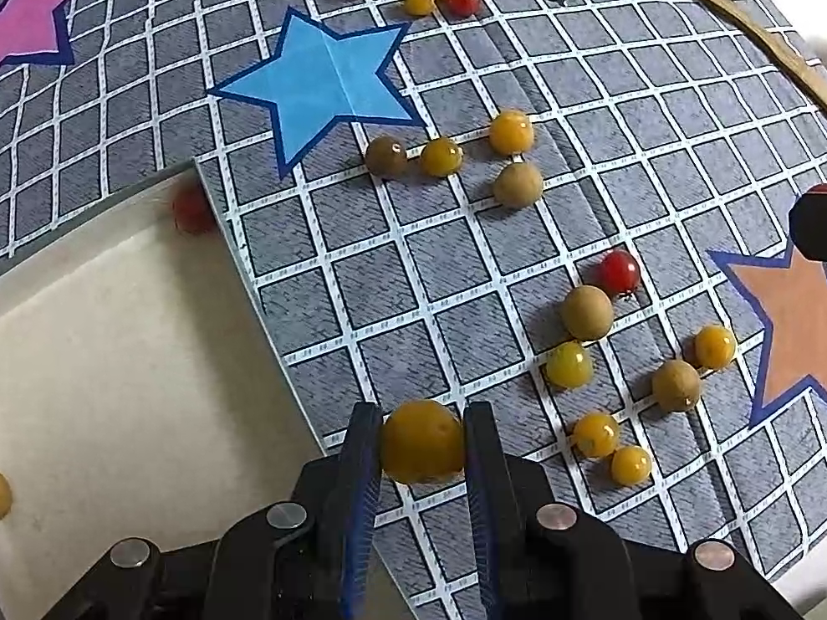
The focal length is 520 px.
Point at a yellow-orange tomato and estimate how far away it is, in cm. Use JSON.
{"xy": [422, 439], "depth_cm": 11.4}
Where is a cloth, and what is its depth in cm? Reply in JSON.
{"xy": [530, 321], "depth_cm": 25.3}
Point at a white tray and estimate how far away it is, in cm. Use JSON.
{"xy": [83, 348], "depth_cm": 23.4}
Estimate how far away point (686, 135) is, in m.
0.298
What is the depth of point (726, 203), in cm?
28.3
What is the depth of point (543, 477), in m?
0.093
